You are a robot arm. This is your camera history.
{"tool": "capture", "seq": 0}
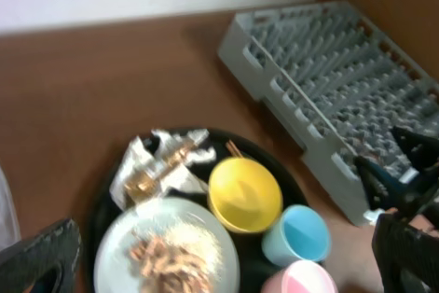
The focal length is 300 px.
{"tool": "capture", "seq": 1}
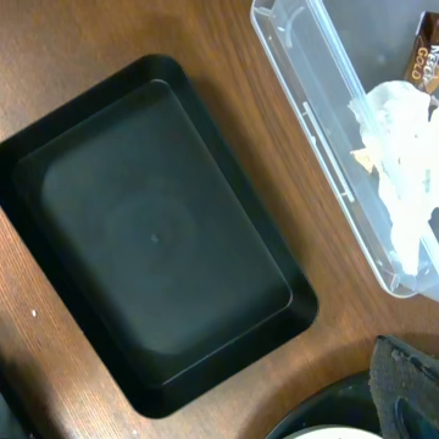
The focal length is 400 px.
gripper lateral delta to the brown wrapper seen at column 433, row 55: right: 22.9 cm
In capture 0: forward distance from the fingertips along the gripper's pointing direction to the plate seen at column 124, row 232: 22.5 cm
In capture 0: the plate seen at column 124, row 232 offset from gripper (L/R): left: 13.9 cm
